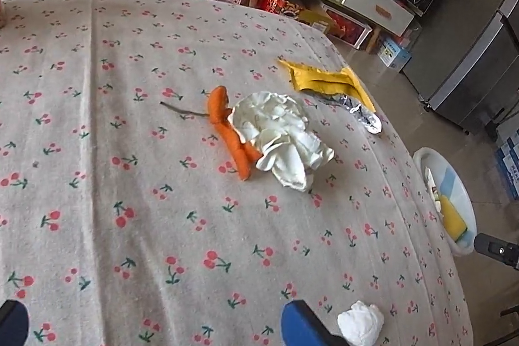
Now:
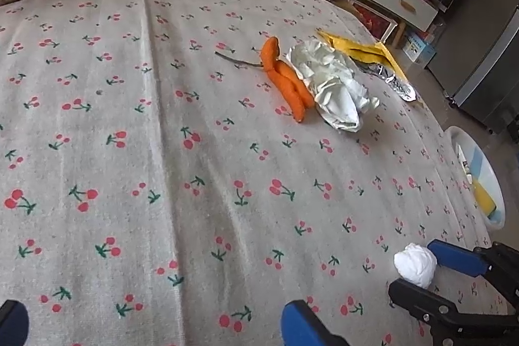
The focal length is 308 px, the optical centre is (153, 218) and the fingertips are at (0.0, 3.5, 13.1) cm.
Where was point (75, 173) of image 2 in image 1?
[12, 259]
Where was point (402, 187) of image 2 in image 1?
[355, 237]
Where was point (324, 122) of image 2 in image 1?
[272, 177]
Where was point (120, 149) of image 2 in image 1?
[54, 232]
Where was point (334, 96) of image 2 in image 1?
[281, 155]
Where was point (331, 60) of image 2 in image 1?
[282, 112]
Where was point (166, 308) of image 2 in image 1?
out of view
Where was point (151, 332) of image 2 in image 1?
out of view
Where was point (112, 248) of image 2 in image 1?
[48, 333]
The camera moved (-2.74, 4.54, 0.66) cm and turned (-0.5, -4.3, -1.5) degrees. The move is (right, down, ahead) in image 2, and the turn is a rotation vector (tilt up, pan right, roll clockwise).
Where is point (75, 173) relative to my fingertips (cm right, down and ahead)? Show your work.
In image 1: (12, 259)
Lens distortion: significant, but it mostly cancels in the depth
With the camera's turn undone = (12, 259) rotated by (0.5, 4.3, 1.5) degrees = (38, 252)
Shift in y = 252 - 173 = 79 px
Pixels from centre = 252 - 218 = 34 px
Depth = (focal length * move down - pixels from centre * move ahead) / shift = (308 * 4.54 - 34 * 0.66) / 79 = (1398.32 - 22.44) / 79 = 1375.88 / 79 = 17.4 cm
Right of the camera ≈ -4.6 cm
Down from the camera ≈ -2.6 cm
From the fingertips = (right, down, depth) - fingertips = (-4.6, -2.6, 17.4) - (0.0, 3.5, 13.1) = (-4.6, -6.1, 4.3) cm
Would the fingertips close on that exact spot? no
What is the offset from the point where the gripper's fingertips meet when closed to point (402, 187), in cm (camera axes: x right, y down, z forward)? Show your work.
In image 1: (355, 237)
Lens distortion: too large to triangulate
Depth ≈ 19.9 cm
Right of the camera ≈ 21.4 cm
Down from the camera ≈ -2.6 cm
From the fingertips = (right, down, depth) - fingertips = (21.4, -2.6, 19.9) - (0.0, 3.5, 13.1) = (21.4, -6.1, 6.8) cm
Would the fingertips close on that exact spot? no
